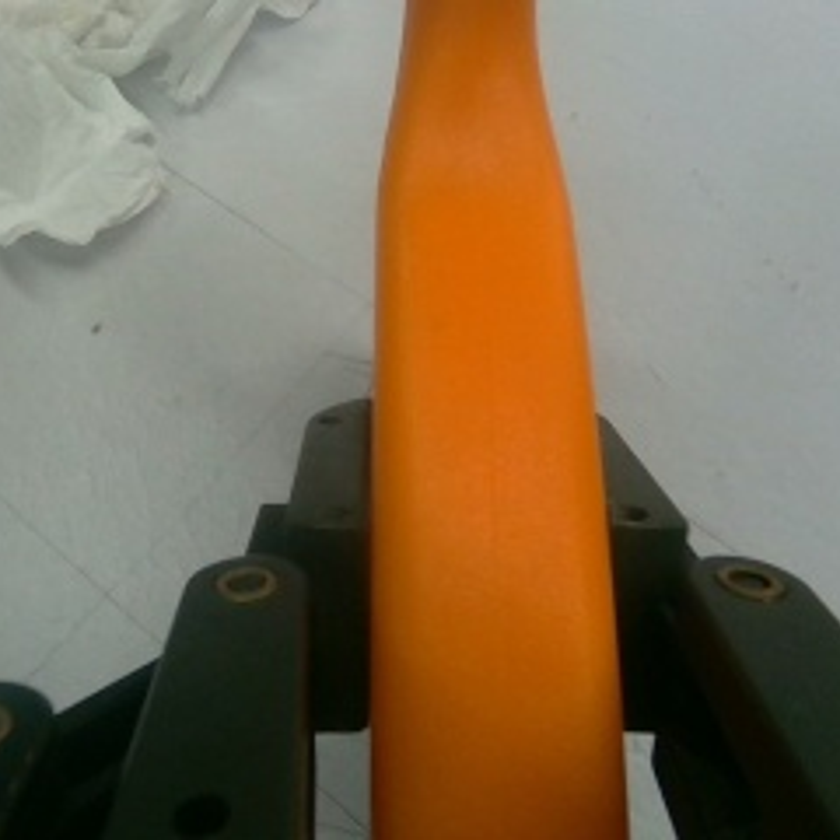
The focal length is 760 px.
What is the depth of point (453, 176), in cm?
8.7
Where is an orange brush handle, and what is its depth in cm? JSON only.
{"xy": [495, 705], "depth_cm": 6.7}
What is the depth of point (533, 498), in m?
0.074
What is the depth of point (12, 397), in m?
0.184
